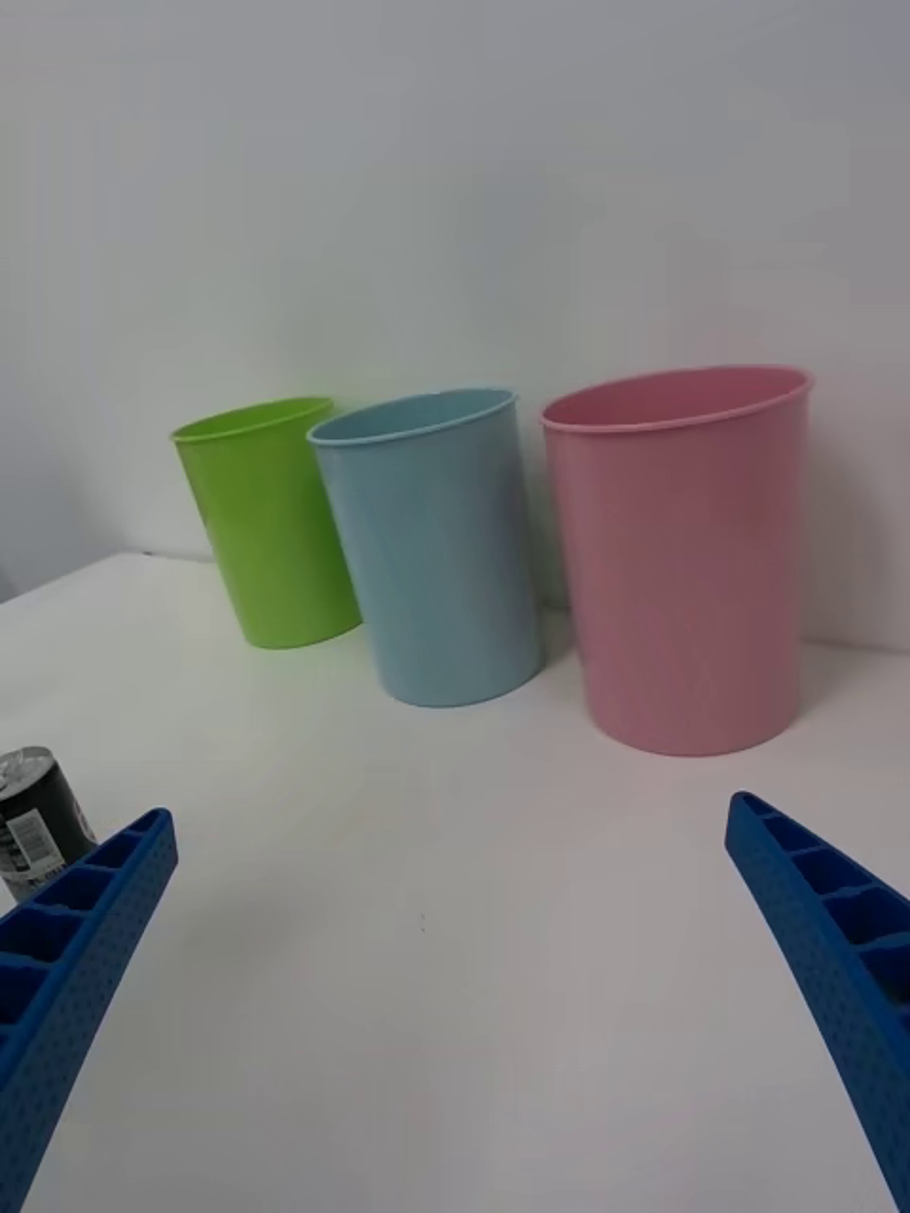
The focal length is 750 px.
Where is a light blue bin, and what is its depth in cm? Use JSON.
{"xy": [431, 520], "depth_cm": 53.0}
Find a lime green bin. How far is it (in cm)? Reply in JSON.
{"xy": [264, 503], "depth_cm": 69.3}
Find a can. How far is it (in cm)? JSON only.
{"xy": [38, 823], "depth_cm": 41.8}
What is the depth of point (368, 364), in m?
0.736
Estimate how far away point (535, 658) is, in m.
0.624
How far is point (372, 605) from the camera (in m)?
0.585
